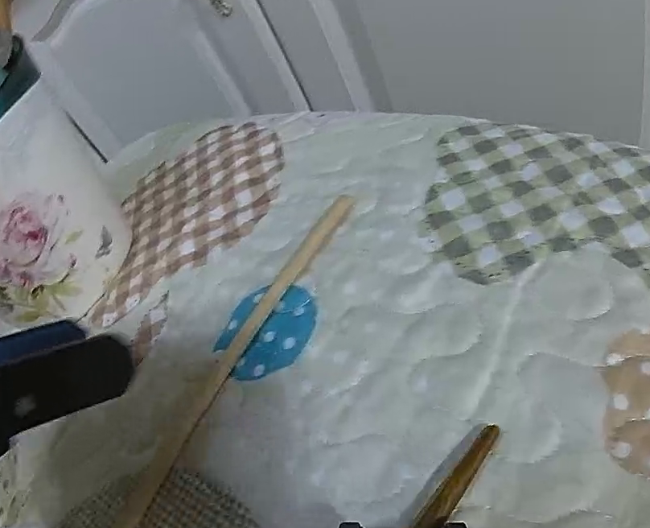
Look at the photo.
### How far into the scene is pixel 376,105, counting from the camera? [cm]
50.3 centimetres

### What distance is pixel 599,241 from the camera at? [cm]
15.1 centimetres

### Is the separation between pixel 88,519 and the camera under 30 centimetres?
yes

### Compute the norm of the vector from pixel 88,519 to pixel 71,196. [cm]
15.0 centimetres

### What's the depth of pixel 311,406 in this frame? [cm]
15.2 centimetres

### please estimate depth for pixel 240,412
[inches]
6.3 inches

